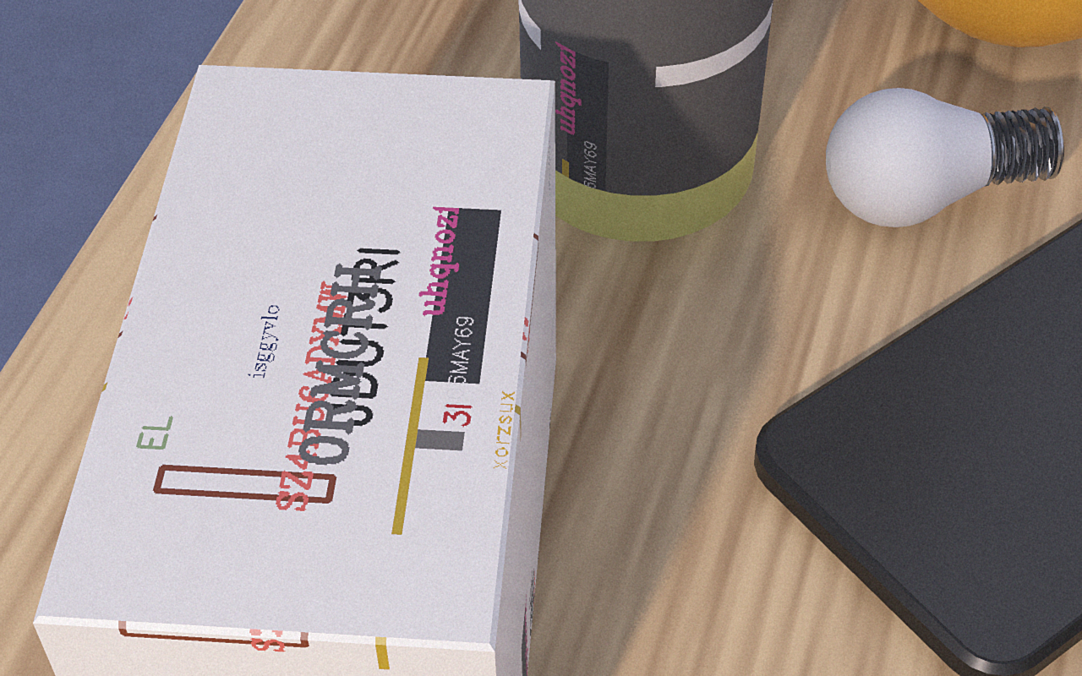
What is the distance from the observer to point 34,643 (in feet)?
1.13

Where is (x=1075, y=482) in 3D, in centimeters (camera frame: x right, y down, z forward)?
(10.7, 2.9, 35.8)

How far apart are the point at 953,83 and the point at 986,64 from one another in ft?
0.04

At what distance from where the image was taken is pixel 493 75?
0.45 metres

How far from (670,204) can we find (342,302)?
0.13 m

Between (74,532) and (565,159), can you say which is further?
(565,159)

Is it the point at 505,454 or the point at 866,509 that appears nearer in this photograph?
the point at 505,454

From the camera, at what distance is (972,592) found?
1.121 ft

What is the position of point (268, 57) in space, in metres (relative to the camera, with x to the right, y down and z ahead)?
(-0.069, -0.071, 0.455)

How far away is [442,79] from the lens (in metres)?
0.33

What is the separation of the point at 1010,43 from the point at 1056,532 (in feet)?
0.47

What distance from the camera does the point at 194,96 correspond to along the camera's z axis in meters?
0.32

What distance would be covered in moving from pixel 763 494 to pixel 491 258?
0.10 m

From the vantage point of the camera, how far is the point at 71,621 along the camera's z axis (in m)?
0.25

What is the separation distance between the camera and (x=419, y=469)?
27.0 centimetres

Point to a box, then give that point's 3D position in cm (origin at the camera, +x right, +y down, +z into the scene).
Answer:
[325,390], at (-3.4, 0.8, 28.0)

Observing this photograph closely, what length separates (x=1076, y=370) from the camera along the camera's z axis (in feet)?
1.24

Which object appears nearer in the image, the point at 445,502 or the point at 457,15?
the point at 445,502
